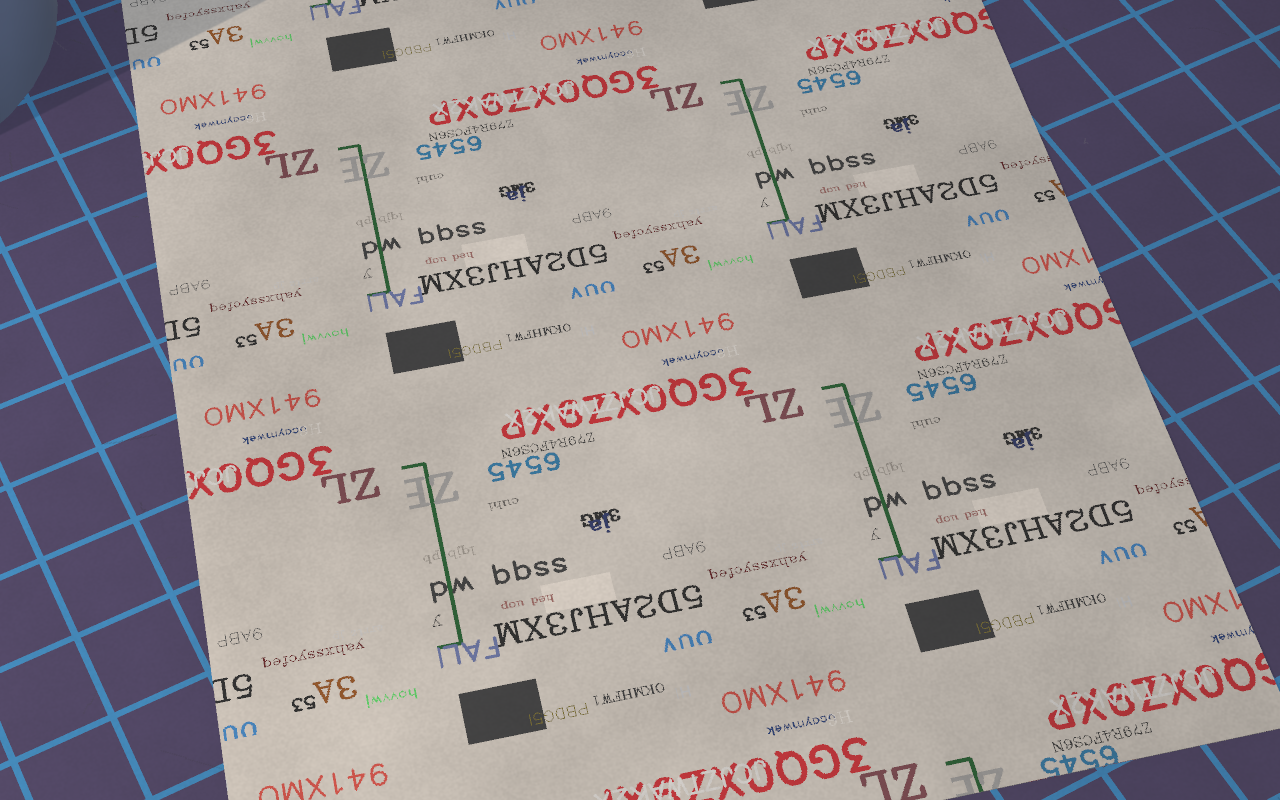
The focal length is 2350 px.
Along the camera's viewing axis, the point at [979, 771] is 18.3 inches out.
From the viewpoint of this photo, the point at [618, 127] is 22.2 inches away.
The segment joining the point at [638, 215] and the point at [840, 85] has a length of 2.5 inches.
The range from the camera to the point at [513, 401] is 20.4 inches.
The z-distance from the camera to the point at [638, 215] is 21.6 inches.
